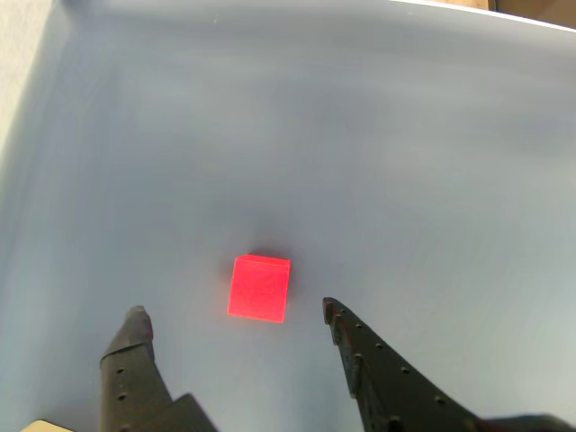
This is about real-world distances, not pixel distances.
The spot at (472, 253) lies at a distance from the spot at (534, 228) of about 0.050 m.
The spot at (229, 375) lies at a distance from the spot at (513, 401) of about 0.197 m.
The spot at (407, 80) lies at a distance from the spot at (429, 292) of about 0.152 m.
